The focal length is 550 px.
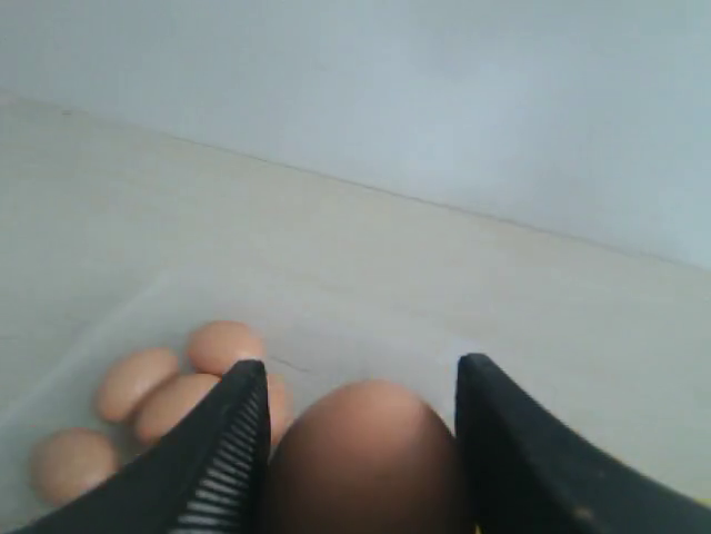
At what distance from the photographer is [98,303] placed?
47.5 cm

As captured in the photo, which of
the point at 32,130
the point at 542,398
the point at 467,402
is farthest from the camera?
the point at 32,130

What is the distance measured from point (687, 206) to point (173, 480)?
1.620 ft

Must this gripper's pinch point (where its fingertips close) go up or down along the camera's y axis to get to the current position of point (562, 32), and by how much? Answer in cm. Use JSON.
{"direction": "up", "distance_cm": 19.3}

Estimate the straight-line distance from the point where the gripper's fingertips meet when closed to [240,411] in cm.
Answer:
3.5

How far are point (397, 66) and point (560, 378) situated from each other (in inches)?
11.66

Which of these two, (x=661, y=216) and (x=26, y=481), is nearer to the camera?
(x=26, y=481)

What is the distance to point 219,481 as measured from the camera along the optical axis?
0.259 ft

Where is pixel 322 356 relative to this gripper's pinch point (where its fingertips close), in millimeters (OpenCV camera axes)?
(-26, 52, 301)

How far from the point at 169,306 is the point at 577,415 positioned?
1.079 ft

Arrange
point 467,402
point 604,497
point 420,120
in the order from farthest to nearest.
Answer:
point 420,120
point 467,402
point 604,497

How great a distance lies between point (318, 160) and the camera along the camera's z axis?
610mm

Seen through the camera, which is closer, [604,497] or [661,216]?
[604,497]

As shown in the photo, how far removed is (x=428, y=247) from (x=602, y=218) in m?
0.158

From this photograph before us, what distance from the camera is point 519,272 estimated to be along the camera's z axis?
1.611ft

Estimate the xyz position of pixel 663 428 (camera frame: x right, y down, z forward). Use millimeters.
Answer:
(207, 122, 369)

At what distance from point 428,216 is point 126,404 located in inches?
12.92

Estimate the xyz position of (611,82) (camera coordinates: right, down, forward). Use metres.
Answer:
(0.197, -0.124, 0.423)

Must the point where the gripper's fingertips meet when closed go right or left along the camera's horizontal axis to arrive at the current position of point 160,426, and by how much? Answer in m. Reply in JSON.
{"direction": "left", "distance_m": 0.120}

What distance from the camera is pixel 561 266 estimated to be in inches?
19.48

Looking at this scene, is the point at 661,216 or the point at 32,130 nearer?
the point at 661,216

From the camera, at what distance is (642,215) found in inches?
18.91

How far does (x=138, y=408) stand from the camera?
35.7 cm

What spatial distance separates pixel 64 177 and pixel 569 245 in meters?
0.547

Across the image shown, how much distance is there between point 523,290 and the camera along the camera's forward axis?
0.473m

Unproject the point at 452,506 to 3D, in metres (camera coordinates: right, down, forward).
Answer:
(0.012, 0.031, 0.065)

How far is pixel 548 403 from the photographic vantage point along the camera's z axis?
0.387 metres
